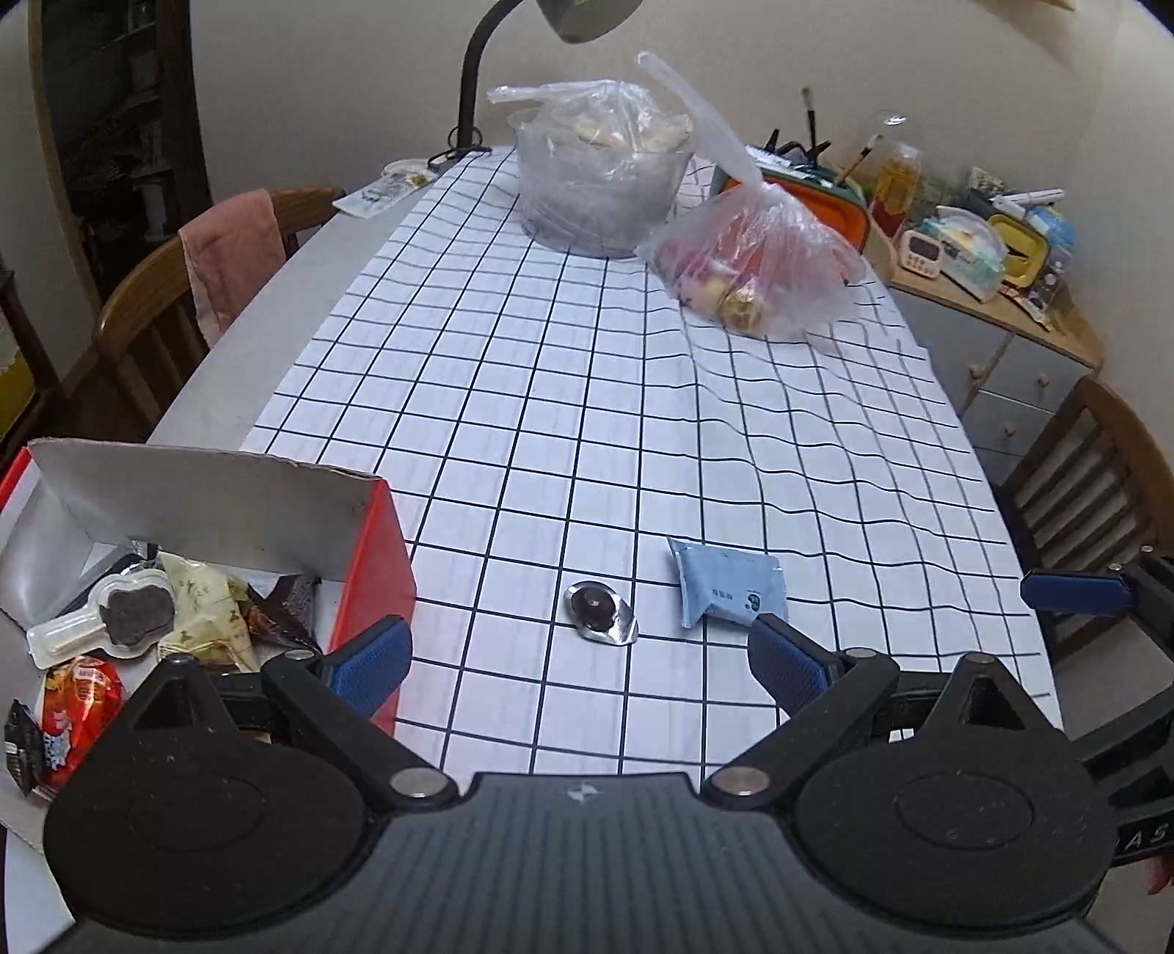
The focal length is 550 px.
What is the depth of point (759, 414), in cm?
46.1
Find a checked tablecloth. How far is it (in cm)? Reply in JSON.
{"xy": [587, 411], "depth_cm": 43.8}
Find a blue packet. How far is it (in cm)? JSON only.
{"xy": [730, 591], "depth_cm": 32.4}
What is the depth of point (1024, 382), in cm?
75.7
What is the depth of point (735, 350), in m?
0.517
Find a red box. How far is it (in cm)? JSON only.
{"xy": [378, 558], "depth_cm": 23.7}
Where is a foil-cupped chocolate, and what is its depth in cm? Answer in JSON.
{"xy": [601, 613], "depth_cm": 31.9}
